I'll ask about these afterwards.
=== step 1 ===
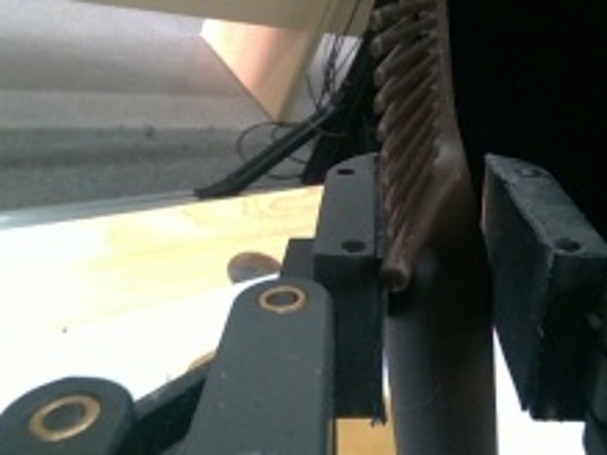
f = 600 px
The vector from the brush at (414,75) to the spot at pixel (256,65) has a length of 2.09 m.
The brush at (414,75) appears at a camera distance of 0.09 m.
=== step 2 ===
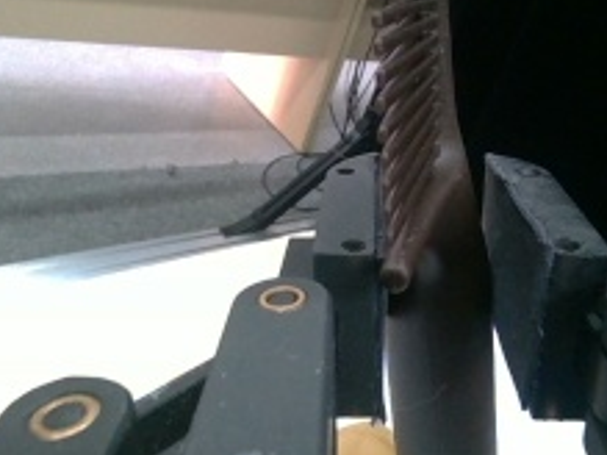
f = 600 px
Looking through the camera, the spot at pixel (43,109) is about 1.77 m away.
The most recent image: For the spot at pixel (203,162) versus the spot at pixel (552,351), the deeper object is the spot at pixel (203,162).
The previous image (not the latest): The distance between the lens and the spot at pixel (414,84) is 0.09 m.
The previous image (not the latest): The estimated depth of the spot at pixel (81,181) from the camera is 1.50 m.
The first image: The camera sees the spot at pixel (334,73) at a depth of 2.01 m.
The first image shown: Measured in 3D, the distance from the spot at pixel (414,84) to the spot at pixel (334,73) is 1.98 m.
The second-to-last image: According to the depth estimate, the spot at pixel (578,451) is 0.41 m from the camera.
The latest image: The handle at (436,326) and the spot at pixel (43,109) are 1.87 m apart.
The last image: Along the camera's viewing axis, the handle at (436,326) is 0.09 m out.
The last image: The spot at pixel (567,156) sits 1.15 m from the camera.
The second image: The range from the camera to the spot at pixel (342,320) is 0.08 m.
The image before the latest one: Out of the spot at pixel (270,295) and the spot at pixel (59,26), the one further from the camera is the spot at pixel (59,26).
